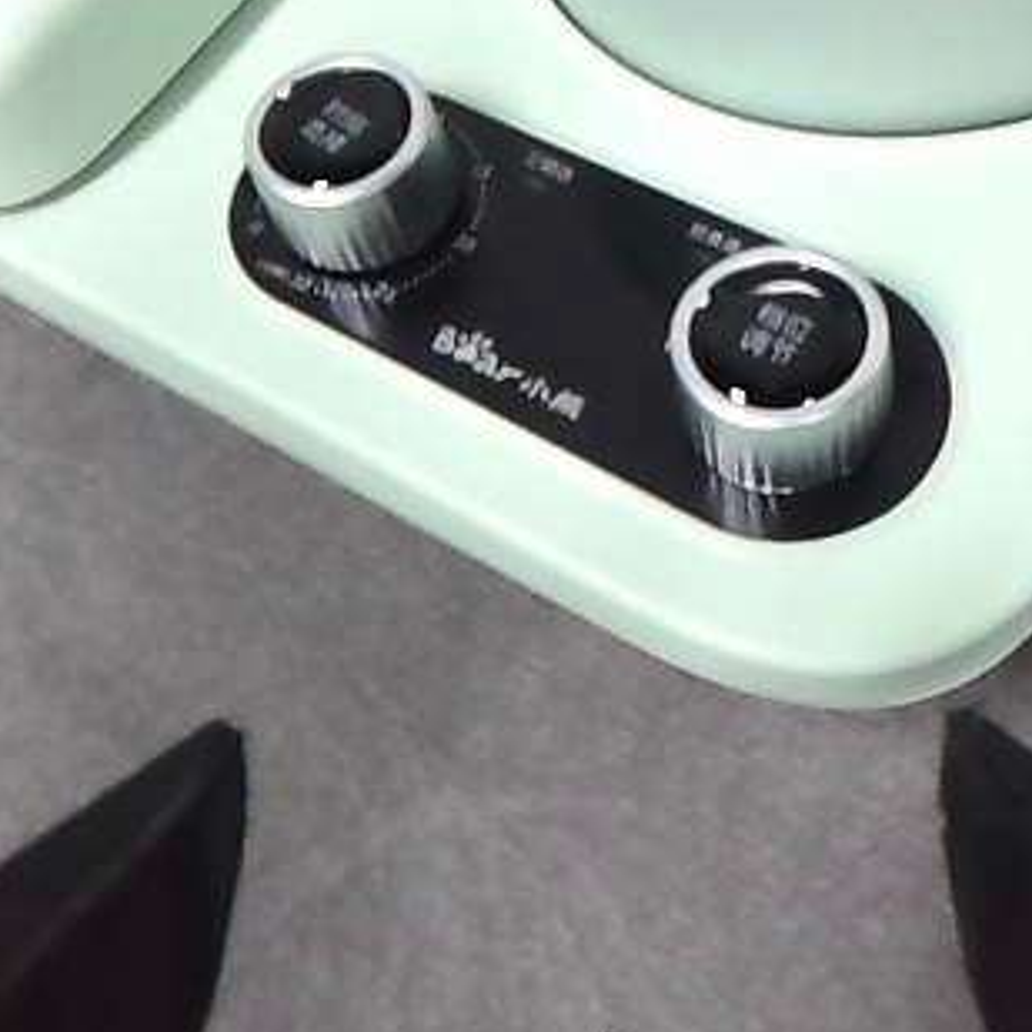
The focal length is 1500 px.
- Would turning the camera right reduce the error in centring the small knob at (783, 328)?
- yes
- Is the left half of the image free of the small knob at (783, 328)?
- yes
